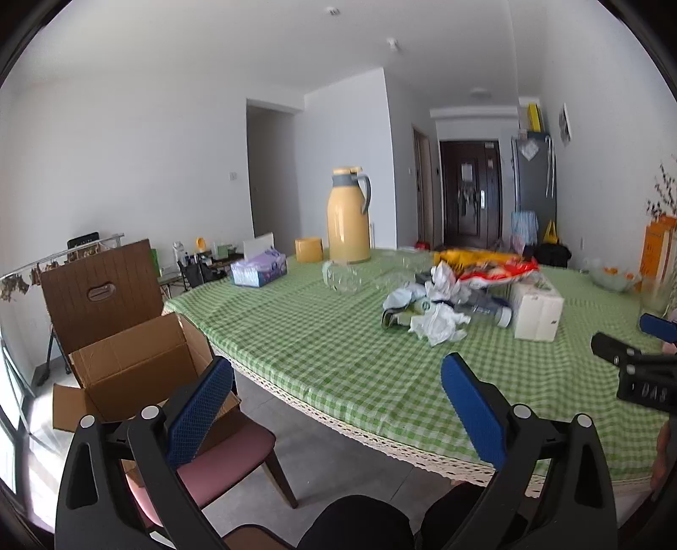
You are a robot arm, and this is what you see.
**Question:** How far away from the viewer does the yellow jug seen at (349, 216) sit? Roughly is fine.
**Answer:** 31 inches

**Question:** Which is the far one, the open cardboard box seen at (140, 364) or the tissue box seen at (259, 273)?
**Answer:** the tissue box

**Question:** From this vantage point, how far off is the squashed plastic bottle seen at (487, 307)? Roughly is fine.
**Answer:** 15 inches

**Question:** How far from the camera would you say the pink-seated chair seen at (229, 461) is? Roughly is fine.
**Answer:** 16 inches

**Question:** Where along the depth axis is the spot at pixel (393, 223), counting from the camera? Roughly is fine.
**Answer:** 120 inches

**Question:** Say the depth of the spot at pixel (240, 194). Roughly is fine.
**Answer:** 110 inches

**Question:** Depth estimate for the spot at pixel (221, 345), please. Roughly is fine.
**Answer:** 15 inches

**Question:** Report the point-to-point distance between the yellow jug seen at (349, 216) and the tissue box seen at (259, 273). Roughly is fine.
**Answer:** 13 inches

